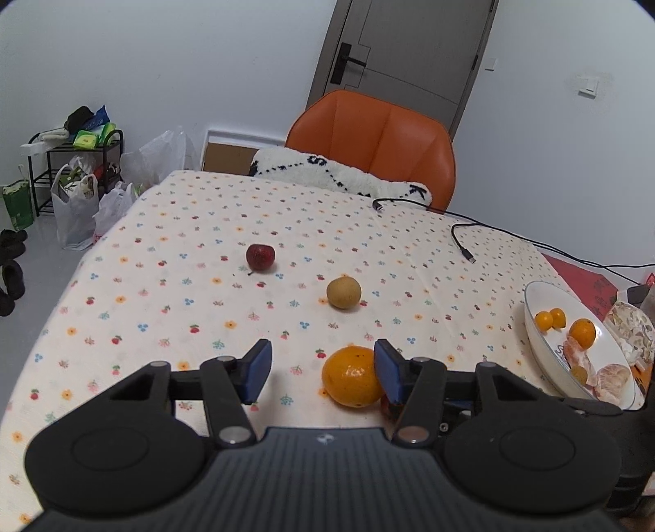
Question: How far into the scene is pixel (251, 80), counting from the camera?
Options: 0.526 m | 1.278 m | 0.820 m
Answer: 1.278 m

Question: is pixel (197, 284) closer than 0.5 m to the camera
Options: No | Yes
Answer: Yes

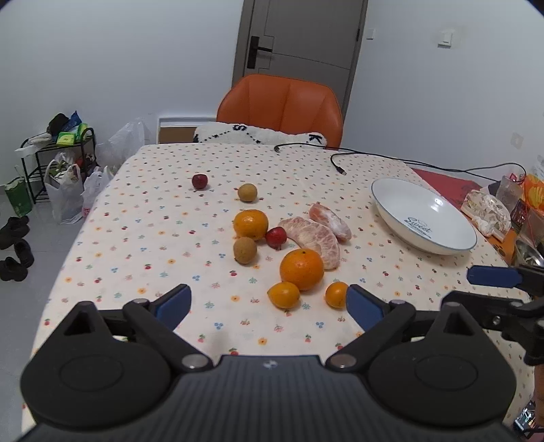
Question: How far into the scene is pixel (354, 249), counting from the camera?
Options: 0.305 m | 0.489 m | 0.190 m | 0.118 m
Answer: 0.305 m

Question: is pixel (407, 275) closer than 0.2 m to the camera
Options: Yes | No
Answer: No

